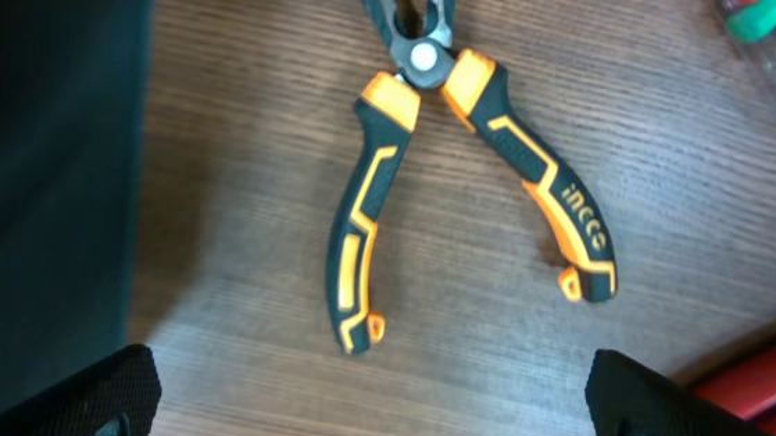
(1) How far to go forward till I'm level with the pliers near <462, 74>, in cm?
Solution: 7.3 centimeters forward.
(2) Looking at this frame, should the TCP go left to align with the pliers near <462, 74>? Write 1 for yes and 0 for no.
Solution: 0
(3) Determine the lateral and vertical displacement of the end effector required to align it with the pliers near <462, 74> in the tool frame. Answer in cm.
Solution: 2.8 centimeters right, then 5.0 centimeters up.
